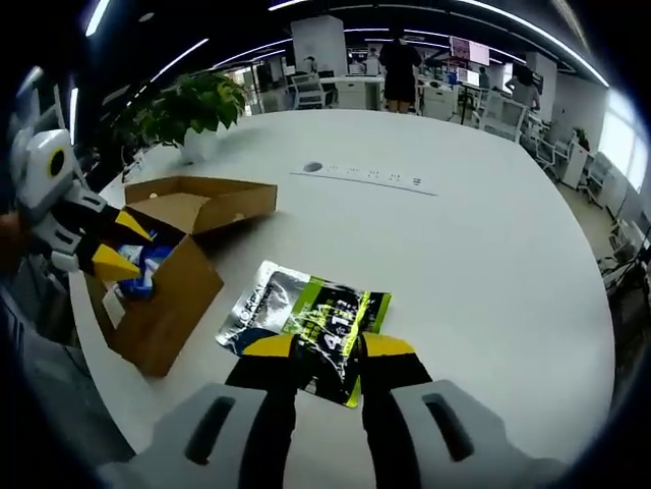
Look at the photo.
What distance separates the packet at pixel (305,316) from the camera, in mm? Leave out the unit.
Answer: 209
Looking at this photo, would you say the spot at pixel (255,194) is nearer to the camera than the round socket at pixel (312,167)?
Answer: yes
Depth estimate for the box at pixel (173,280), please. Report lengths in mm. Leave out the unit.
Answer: 175
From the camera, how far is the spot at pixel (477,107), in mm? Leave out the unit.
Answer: 2642
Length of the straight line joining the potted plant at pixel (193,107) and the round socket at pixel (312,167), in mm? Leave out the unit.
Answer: 426
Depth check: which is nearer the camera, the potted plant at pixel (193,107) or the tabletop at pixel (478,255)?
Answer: tabletop
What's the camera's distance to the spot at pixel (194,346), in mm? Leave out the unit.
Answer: 190
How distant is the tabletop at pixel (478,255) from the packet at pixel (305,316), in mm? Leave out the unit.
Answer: 236
